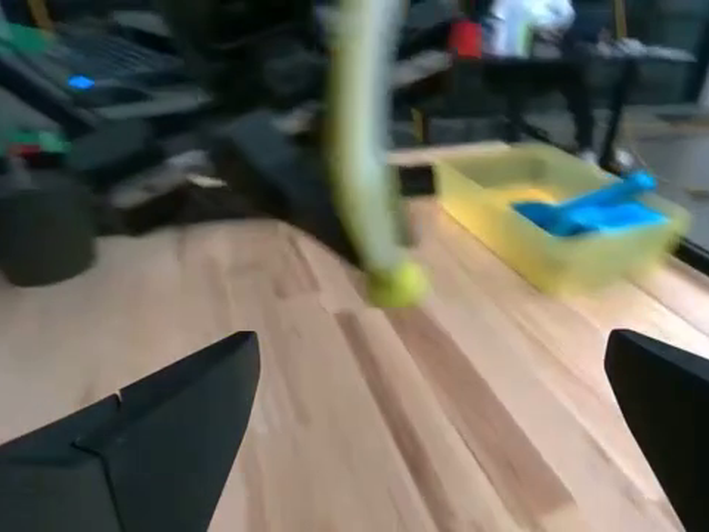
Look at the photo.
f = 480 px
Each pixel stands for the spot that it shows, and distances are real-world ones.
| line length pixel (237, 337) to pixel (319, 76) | 16 centimeters. |
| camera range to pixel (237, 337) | 10 centimeters. |
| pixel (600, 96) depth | 332 centimeters. |
